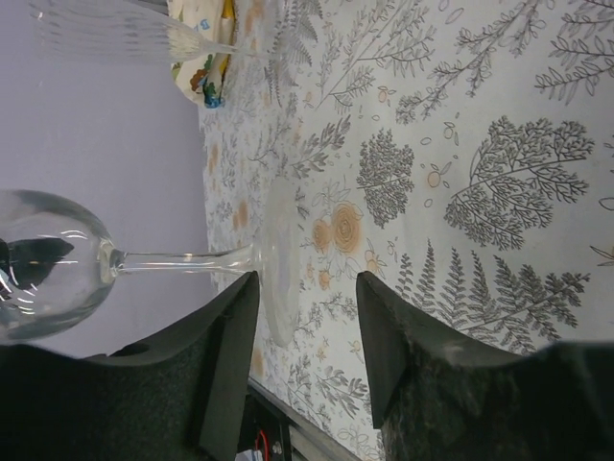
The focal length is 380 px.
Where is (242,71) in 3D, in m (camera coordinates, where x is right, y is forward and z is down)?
(-0.091, 0.498, -0.217)

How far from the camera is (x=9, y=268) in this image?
0.702 ft

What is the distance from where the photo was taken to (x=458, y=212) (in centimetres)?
19.5

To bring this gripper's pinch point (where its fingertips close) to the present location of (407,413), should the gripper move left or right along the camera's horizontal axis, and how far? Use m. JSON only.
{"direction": "right", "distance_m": 0.021}

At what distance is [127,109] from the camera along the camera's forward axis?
74.8 centimetres

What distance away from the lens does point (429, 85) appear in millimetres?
207

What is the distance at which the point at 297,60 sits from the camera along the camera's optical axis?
35.0 centimetres

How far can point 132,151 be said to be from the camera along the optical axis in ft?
2.442

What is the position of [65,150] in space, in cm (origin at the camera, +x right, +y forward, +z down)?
(-45.6, 69.2, -15.7)

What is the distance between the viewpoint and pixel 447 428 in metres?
0.061

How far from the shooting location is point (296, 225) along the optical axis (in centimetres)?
36.7

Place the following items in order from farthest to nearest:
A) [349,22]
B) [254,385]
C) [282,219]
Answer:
[254,385] > [282,219] > [349,22]

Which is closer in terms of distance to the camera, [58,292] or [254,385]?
[58,292]

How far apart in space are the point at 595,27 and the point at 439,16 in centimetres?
8.2

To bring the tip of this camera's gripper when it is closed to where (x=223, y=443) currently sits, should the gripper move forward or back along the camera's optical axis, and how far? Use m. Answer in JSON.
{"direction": "back", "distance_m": 0.056}

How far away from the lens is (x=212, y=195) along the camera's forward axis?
685mm

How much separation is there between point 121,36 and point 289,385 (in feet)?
1.197

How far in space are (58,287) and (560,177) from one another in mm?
271

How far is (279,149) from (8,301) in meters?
0.265

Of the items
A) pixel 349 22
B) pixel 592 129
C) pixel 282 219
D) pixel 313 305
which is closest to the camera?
pixel 592 129

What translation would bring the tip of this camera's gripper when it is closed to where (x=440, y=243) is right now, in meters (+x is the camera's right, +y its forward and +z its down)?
(0.072, 0.057, -0.014)

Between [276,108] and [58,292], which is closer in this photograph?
[58,292]

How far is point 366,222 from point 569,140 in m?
0.140

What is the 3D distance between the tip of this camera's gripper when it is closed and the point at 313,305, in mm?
205

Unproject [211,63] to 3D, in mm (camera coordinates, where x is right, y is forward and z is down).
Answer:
(-141, 533, -244)

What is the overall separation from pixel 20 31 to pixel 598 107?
2.932ft

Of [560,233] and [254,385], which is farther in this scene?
[254,385]
